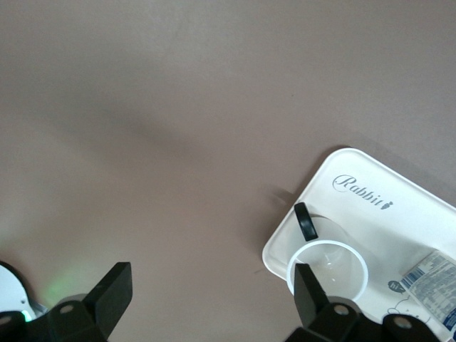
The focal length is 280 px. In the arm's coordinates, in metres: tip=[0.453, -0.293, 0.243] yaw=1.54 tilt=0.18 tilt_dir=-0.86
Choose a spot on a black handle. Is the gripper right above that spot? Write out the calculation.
Black handle: at (301, 211)
Going straight down, the gripper lands at: (245, 180)
Error right in the picture ≈ 0.075 m
Error up in the picture ≈ -0.025 m
Picture right, in the arm's axes = (cos(yaw), sin(yaw)) = (cos(1.54), sin(1.54)) = (0.031, 1.000)
Picture up, in the arm's axes = (-sin(yaw), cos(yaw)) = (-1.000, 0.031)
Move = error right × picture right + error up × picture up = 0.075 × (0.031, 1.000) + (-0.025) × (-1.000, 0.031) = (0.027, 0.074) m
New position = tip + move = (0.453, -0.293) + (0.027, 0.074) = (0.480, -0.219) m
Length of the move = √(0.027² + 0.074²) = 0.079 m
Lined up (within 0.02 m)? 0.079 ≥ 0.02, so no
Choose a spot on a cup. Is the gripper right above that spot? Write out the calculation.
Cup: at (339, 267)
Going straight down, the gripper lands at: (245, 180)
Error right in the picture ≈ 0.138 m
Error up in the picture ≈ -0.125 m
Picture right, in the arm's axes = (cos(yaw), sin(yaw)) = (cos(1.54), sin(1.54)) = (0.031, 1.000)
Picture up, in the arm's axes = (-sin(yaw), cos(yaw)) = (-1.000, 0.031)
Move = error right × picture right + error up × picture up = 0.138 × (0.031, 1.000) + (-0.125) × (-1.000, 0.031) = (0.129, 0.134) m
New position = tip + move = (0.453, -0.293) + (0.129, 0.134) = (0.582, -0.159) m
Length of the move = √(0.129² + 0.134²) = 0.186 m
Lined up (within 0.02 m)? 0.186 ≥ 0.02, so no
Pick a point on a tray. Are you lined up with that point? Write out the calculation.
Tray: at (395, 221)
Going straight down, the gripper lands at: (245, 180)
Error right in the picture ≈ 0.213 m
Error up in the picture ≈ -0.056 m
Picture right, in the arm's axes = (cos(yaw), sin(yaw)) = (cos(1.54), sin(1.54)) = (0.031, 1.000)
Picture up, in the arm's axes = (-sin(yaw), cos(yaw)) = (-1.000, 0.031)
Move = error right × picture right + error up × picture up = 0.213 × (0.031, 1.000) + (-0.056) × (-1.000, 0.031) = (0.063, 0.211) m
New position = tip + move = (0.453, -0.293) + (0.063, 0.211) = (0.516, -0.082) m
Length of the move = √(0.063² + 0.211²) = 0.220 m
Lined up (within 0.02 m)? 0.220 ≥ 0.02, so no
